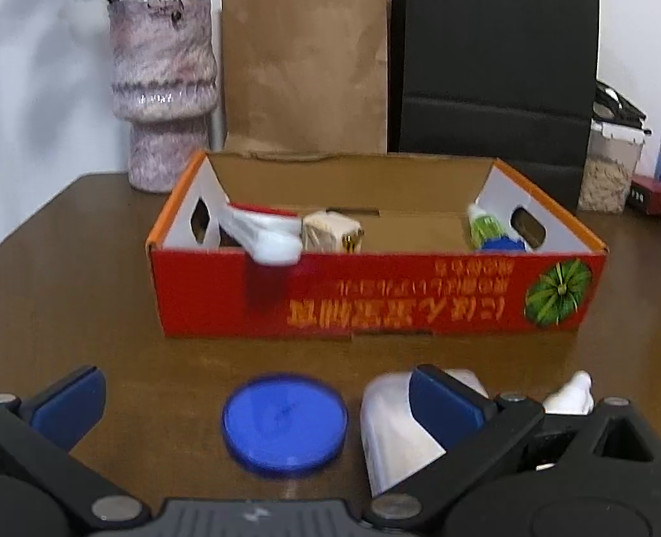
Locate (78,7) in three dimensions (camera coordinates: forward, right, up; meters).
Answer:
(0.540, -0.350, 0.379)

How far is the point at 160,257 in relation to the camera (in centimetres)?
28.6

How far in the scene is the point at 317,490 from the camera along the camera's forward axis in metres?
0.224

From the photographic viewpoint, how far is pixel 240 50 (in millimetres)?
552

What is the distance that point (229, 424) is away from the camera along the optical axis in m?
0.240

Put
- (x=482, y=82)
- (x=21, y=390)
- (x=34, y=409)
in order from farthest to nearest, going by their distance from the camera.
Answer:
(x=482, y=82), (x=21, y=390), (x=34, y=409)

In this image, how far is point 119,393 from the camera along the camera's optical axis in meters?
0.267

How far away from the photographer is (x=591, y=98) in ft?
1.696

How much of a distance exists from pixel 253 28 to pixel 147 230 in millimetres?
288

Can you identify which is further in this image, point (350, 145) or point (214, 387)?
point (350, 145)

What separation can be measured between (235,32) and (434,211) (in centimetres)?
33.2

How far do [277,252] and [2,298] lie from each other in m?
0.270

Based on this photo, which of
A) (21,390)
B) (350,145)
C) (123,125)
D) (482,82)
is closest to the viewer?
(21,390)

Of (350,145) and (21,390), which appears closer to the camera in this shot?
(21,390)

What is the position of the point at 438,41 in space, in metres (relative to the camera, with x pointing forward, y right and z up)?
(0.494, 0.132, 0.256)

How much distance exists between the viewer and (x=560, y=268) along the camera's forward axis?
1.054ft

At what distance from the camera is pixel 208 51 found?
0.519 m

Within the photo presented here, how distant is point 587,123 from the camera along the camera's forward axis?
20.93 inches

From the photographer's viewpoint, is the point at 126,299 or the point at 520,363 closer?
the point at 520,363

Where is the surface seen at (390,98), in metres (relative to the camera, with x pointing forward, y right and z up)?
(0.566, 0.080, 0.210)

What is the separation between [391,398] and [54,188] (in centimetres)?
67.8

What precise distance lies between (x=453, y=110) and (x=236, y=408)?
16.96 inches

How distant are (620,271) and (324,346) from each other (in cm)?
35.2
